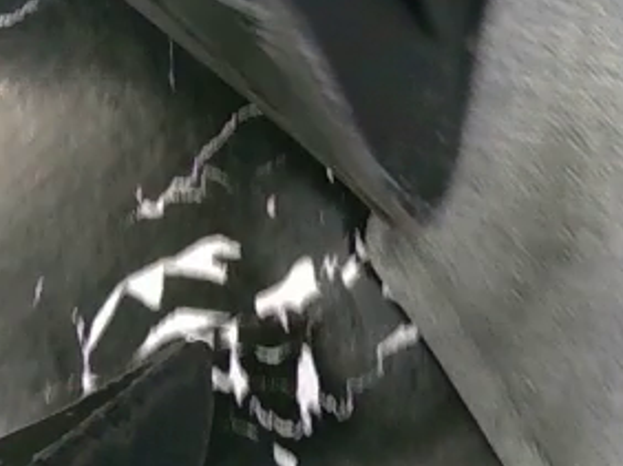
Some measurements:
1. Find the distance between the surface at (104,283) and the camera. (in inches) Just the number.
7.0
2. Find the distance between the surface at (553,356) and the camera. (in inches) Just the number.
7.4
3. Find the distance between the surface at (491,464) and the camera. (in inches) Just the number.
7.4
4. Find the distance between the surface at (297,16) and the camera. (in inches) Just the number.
3.7
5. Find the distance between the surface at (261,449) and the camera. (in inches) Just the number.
7.1
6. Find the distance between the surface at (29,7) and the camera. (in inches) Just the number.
7.0
